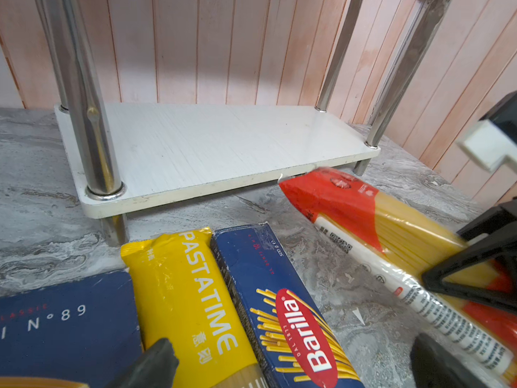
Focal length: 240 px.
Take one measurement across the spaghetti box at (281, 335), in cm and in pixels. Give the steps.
Physical size ~ 6.4 cm
Edges: (254, 351), (319, 313)
Size in pixels = sqrt((319 - 254)**2 + (351 - 313)**2) = 75 px
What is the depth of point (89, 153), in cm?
19.5
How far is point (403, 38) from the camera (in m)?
0.754
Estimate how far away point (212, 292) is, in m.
0.218
